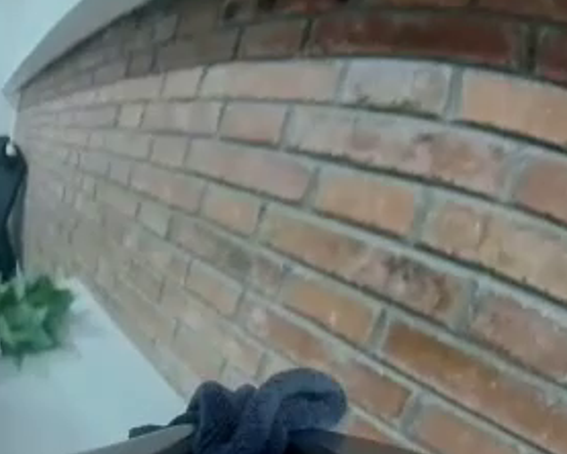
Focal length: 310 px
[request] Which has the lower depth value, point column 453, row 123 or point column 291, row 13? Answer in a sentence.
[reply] Point column 453, row 123 is nearer.
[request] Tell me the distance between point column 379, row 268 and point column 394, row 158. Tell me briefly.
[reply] Looks like 110mm.
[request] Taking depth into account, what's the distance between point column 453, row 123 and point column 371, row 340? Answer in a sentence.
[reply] I'd say 224mm.
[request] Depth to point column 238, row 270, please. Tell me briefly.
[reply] Roughly 418mm.
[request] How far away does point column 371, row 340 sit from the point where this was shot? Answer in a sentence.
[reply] That's 303mm.
